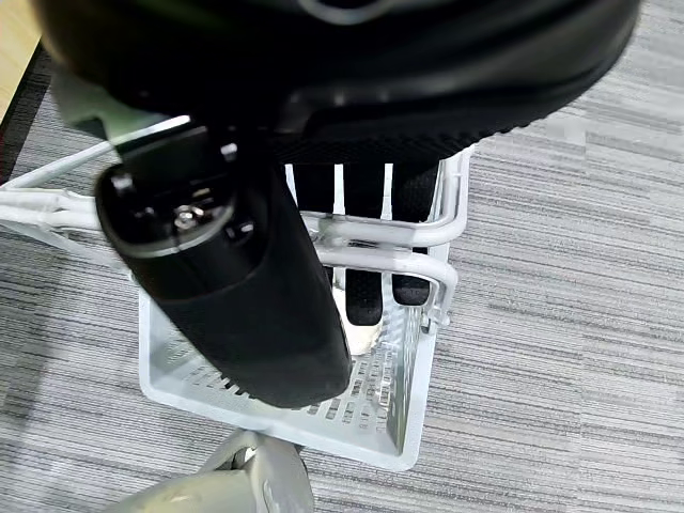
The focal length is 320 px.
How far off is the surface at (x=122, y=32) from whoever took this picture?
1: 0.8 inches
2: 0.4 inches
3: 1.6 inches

3

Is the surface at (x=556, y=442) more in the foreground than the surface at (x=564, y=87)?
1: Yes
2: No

2

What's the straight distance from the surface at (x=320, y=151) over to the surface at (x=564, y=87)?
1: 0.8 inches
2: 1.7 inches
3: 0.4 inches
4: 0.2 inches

2

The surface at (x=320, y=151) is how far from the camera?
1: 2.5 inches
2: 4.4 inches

1

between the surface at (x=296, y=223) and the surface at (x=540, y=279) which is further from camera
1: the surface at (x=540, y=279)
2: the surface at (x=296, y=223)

1

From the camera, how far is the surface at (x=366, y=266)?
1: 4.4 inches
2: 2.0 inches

1

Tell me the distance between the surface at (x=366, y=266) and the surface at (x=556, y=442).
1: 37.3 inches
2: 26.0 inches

2

